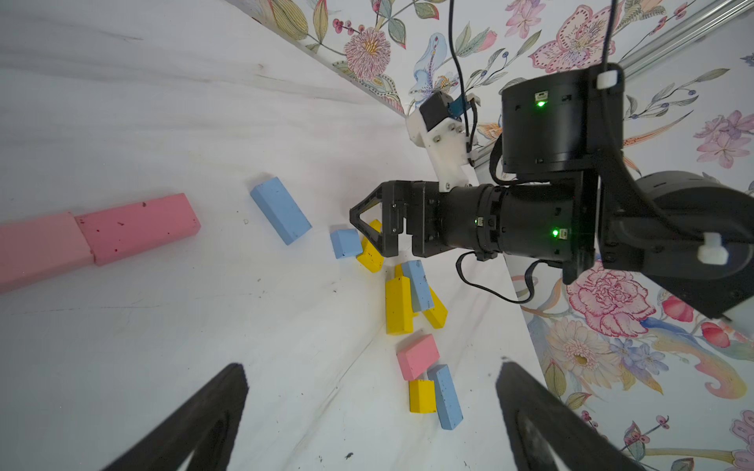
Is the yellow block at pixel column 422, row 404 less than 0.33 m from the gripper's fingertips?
yes
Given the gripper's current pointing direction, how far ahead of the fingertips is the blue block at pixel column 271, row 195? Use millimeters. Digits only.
180
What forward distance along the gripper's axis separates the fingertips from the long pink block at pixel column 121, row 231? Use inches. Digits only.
3.5
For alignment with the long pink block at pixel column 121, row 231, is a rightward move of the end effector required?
no
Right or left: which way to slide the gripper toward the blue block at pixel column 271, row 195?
left
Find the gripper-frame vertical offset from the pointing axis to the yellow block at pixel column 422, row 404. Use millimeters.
203 down
